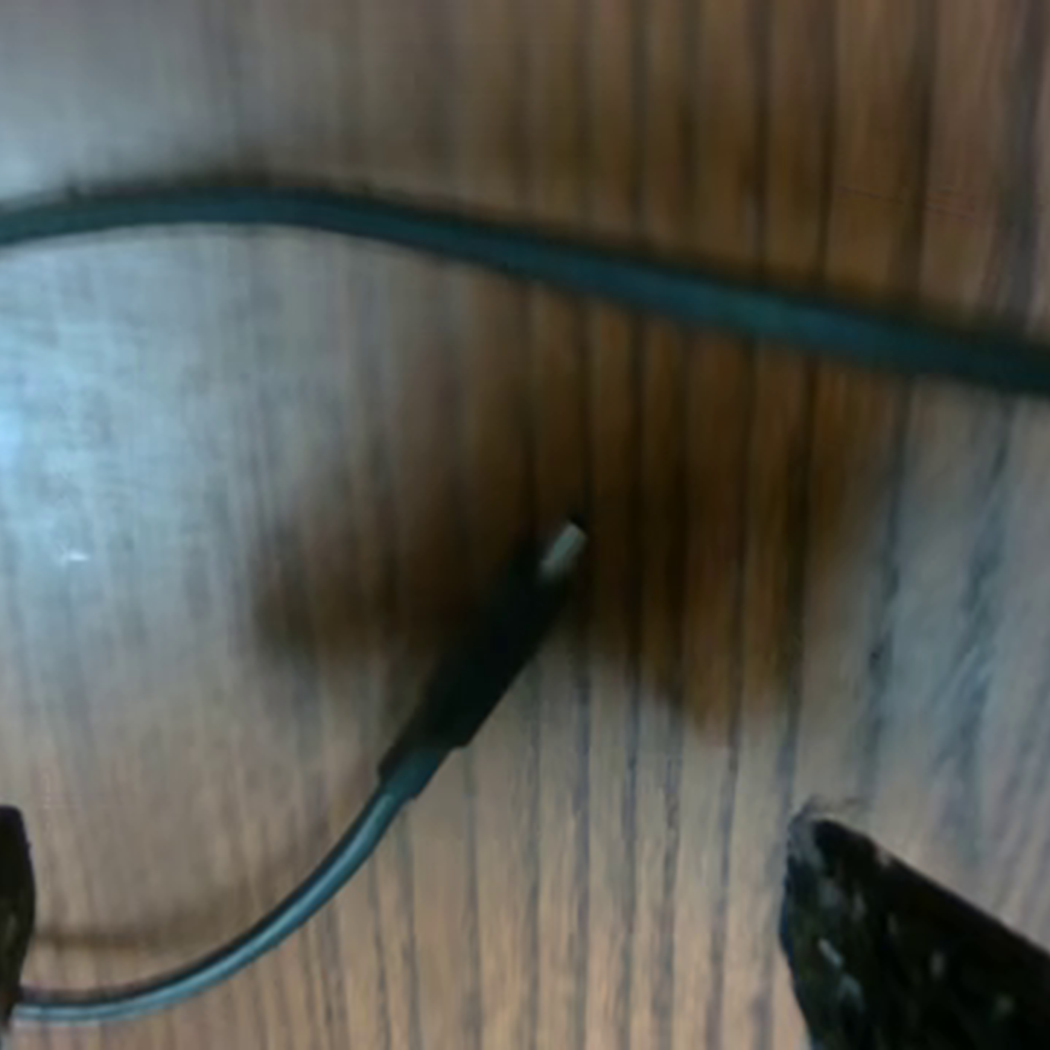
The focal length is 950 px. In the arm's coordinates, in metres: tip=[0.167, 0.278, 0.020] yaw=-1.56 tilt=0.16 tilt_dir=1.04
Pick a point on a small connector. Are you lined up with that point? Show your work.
Small connector: pixel (482, 666)
Spot straight below the gripper: (440, 712)
Gap right in the image ~ 0.005 m
Gap up in the image ~ 0.007 m
Image right, in the arm's axes = (cos(yaw), sin(yaw)) = (cos(-1.56), sin(-1.56)) = (0.011, -1.000)
Image up, in the arm's axes = (-sin(yaw), cos(yaw)) = (1.000, 0.011)
Move = gap right * image right + gap up * image up = 0.005 * (0.011, -1.000) + 0.007 * (1.000, 0.011) = (0.007, -0.005) m
Target = tip + move = (0.167, 0.278) + (0.007, -0.005) = (0.174, 0.273) m
Length of the move = sqrt(0.007**2 + (-0.005)**2) = 0.009 m
Lined up (within 0.02 m)? 0.009 < 0.02, so yes
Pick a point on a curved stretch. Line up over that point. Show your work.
Curved stretch: pixel (853, 333)
Spot straight below the gripper: (440, 712)
Gap right in the image ~ 0.043 m
Gap up in the image ~ 0.050 m
Image right, in the arm's axes = (cos(yaw), sin(yaw)) = (cos(-1.56), sin(-1.56)) = (0.011, -1.000)
Image up, in the arm's axes = (-sin(yaw), cos(yaw)) = (1.000, 0.011)
Move = gap right * image right + gap up * image up = 0.043 * (0.011, -1.000) + 0.050 * (1.000, 0.011) = (0.050, -0.042) m
Target = tip + move = (0.167, 0.278) + (0.050, -0.042) = (0.217, 0.236) m
Length of the move = sqrt(0.050**2 + (-0.042)**2) = 0.065 m
Already lined up (within 0.02 m)? 0.065 >= 0.02, so no
